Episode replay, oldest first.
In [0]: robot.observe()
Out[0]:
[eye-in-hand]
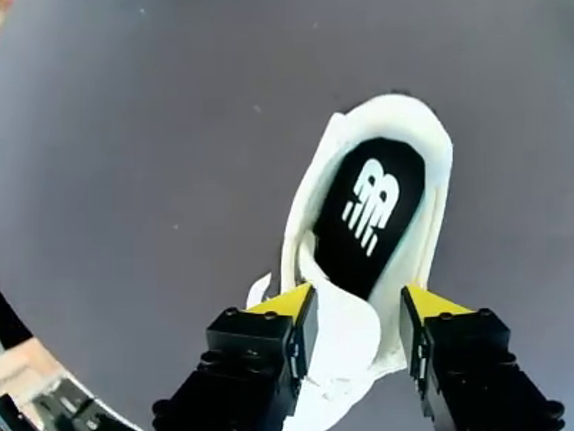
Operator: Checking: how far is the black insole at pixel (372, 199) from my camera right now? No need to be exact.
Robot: 188 mm
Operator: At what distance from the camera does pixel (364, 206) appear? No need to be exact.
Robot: 190 mm
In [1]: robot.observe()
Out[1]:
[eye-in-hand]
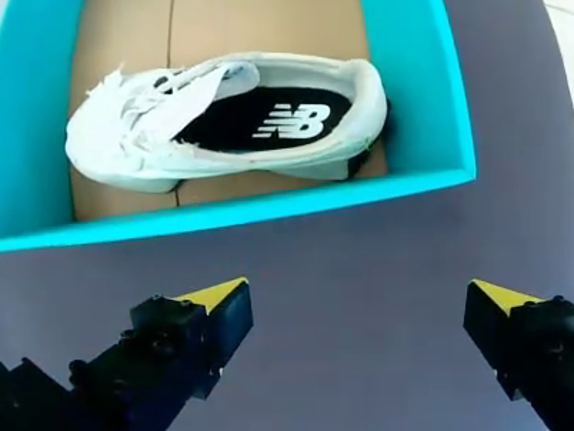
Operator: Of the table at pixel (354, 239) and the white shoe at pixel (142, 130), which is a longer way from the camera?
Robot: The table
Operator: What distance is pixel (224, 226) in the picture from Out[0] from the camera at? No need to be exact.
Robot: 254 mm
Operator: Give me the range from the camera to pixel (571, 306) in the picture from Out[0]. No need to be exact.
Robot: 205 mm
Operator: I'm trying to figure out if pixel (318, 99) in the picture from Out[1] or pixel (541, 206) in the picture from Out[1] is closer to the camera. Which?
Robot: Pixel (318, 99) in the picture from Out[1]
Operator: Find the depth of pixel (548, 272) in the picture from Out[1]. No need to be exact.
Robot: 290 mm
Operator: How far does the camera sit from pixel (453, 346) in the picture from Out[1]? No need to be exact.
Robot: 302 mm
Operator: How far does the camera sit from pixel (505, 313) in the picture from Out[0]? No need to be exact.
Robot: 221 mm
